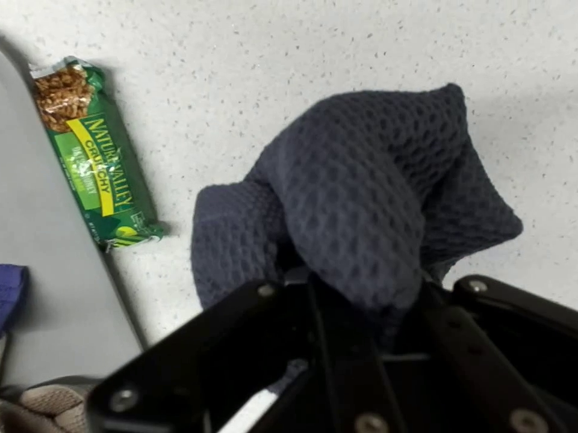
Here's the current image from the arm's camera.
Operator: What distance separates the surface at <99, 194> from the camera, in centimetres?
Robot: 28 cm.
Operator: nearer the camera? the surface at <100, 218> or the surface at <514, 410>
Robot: The surface at <514, 410>.
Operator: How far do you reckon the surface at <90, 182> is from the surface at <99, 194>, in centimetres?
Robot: 1 cm.
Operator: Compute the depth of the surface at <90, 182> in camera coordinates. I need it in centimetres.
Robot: 28 cm.
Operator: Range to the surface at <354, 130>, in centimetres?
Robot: 13 cm.
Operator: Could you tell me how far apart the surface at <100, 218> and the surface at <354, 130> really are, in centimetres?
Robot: 22 cm.
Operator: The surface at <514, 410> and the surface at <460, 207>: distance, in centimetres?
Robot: 9 cm.
